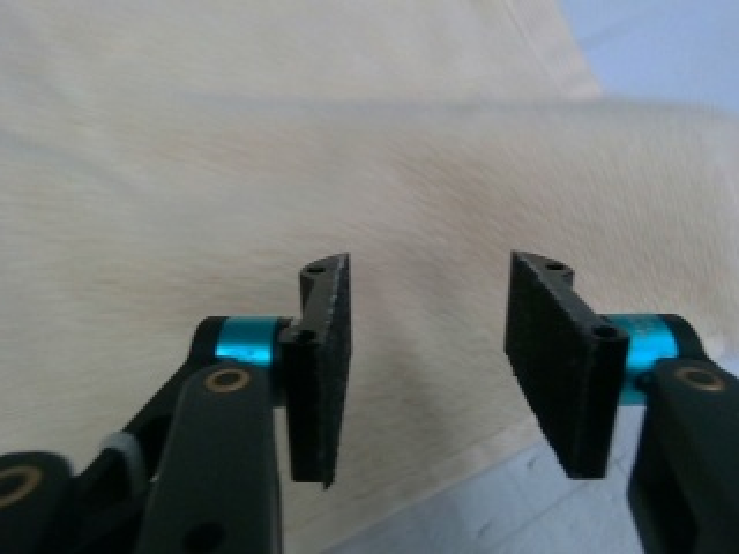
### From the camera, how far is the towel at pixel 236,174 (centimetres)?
14.7 centimetres.

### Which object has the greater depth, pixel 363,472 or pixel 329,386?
Pixel 363,472.

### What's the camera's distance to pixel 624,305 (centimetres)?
12.7 centimetres.

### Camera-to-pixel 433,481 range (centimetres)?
11.3 centimetres.

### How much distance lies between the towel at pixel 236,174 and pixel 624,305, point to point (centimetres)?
11.2 centimetres.

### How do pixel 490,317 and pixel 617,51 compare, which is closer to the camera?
Pixel 490,317.

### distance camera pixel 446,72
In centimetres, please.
16.3 centimetres.

